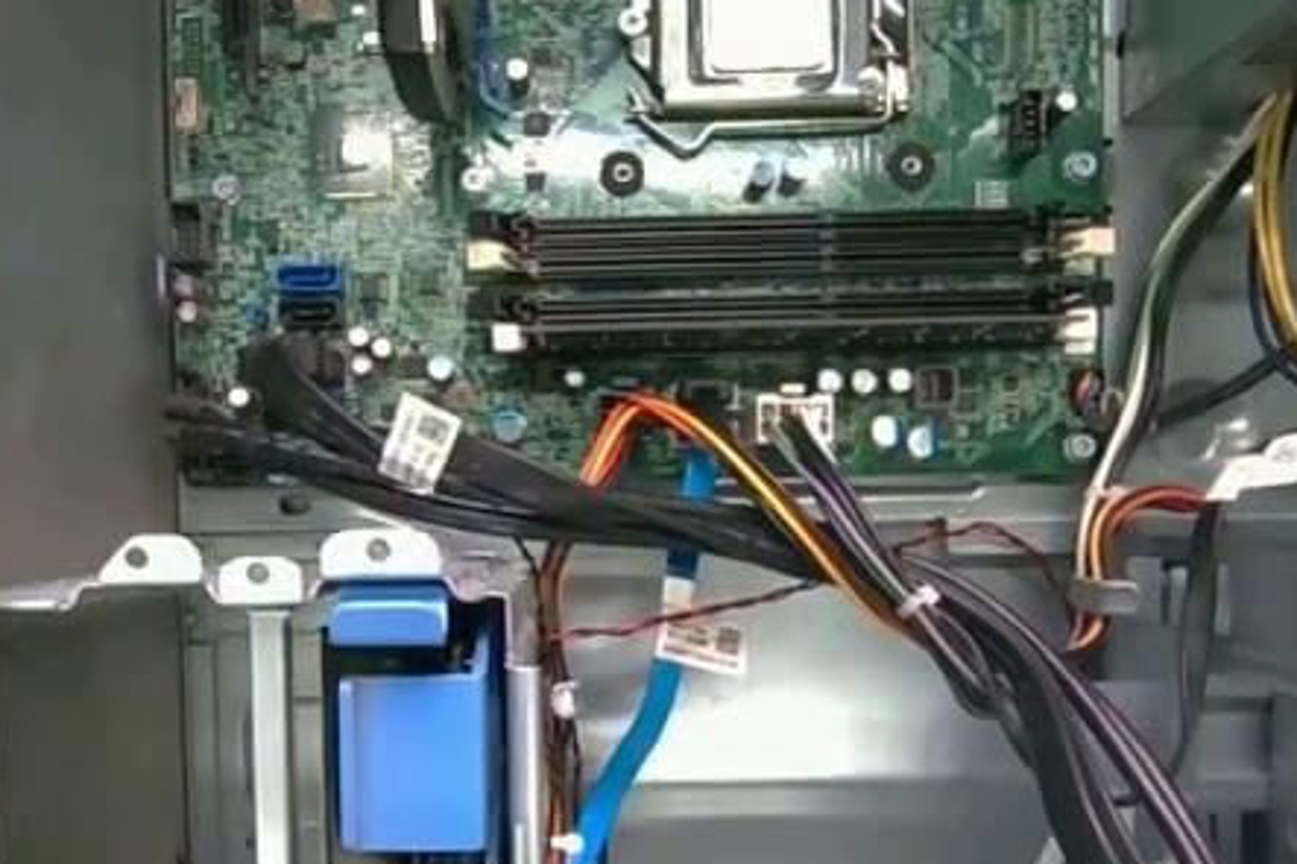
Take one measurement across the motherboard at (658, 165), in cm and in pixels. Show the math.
Physical size ≈ 24.4 cm
Edge pixels: (171, 165), (1102, 165)
Size in the image = 1102 - 171 = 931 px
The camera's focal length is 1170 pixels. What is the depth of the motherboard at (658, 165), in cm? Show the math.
Depth = focal length × physical size / size in the image = 1170 × 24.4 / 931 = 30.7 cm
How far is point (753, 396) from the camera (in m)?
0.298
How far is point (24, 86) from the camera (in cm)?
21.8
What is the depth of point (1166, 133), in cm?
30.9
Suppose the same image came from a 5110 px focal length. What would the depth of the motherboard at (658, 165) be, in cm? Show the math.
Depth = focal length × physical size / size in the image = 5110 × 24.4 / 931 = 133.9 cm
